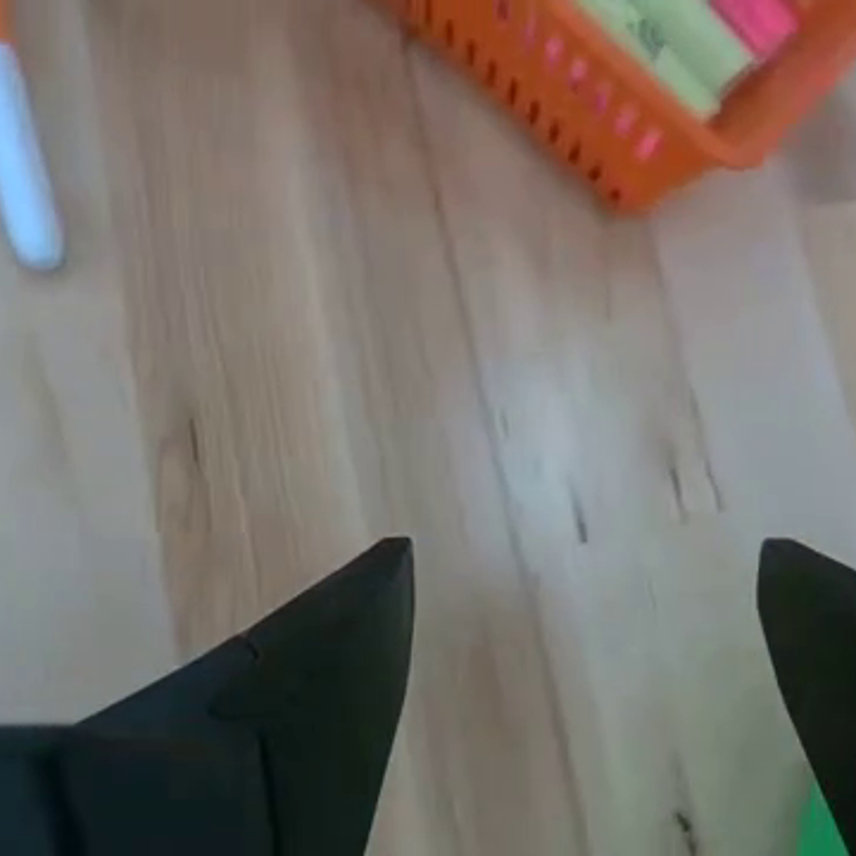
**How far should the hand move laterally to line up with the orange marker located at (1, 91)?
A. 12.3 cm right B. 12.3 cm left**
B

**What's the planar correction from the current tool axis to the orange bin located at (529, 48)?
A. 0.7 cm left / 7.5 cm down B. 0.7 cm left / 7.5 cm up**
B

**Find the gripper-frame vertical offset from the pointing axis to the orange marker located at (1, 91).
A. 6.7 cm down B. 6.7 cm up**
B

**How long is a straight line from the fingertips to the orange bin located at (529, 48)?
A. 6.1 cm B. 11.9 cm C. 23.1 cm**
B

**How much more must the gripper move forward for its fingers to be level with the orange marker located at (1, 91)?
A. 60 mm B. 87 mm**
B

